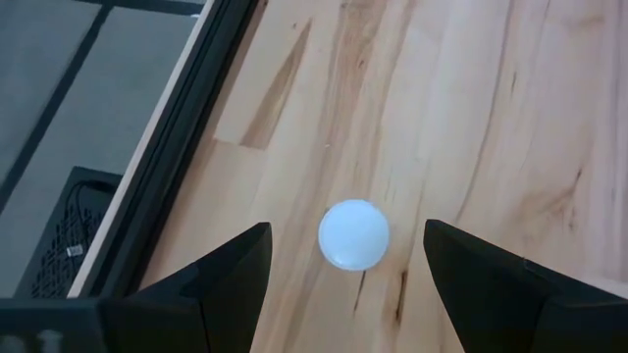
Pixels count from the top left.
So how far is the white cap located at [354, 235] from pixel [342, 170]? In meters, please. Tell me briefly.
Measured in 3D, the distance from the white cap located at [354, 235] to pixel [342, 170] is 0.078 m.

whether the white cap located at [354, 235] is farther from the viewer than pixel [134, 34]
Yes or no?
no

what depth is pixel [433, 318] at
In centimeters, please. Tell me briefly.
The estimated depth of pixel [433, 318] from the camera is 15.5 cm.

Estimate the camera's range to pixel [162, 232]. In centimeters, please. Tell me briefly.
Measured from the camera, pixel [162, 232] is 19.5 cm away.

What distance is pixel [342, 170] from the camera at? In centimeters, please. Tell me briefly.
Along the camera's viewing axis, pixel [342, 170] is 18.7 cm out.

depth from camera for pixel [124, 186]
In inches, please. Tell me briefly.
Measured from the camera, pixel [124, 186] is 7.8 in away.

